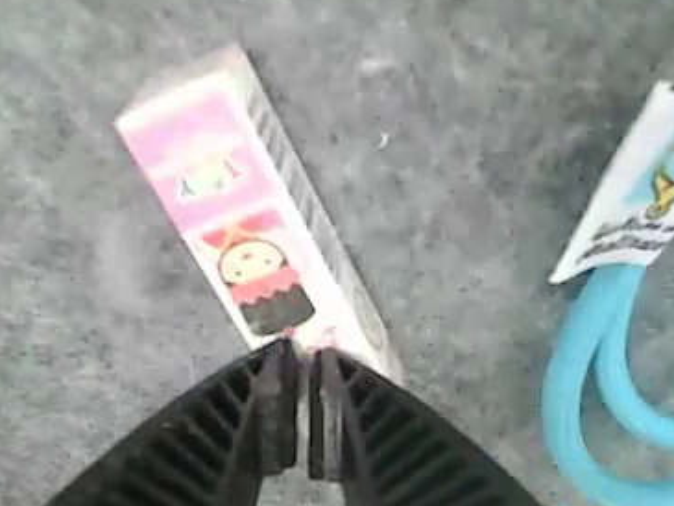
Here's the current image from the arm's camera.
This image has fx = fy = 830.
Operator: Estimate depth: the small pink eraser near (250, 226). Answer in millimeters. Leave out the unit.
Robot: 111
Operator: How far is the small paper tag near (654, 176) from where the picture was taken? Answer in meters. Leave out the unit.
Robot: 0.11
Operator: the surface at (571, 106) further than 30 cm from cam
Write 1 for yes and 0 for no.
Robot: 0
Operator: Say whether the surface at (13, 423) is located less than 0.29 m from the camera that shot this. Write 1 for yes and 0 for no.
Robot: 1
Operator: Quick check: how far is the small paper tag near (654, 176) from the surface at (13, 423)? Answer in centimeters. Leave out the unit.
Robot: 11
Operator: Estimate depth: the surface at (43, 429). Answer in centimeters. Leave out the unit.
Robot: 14
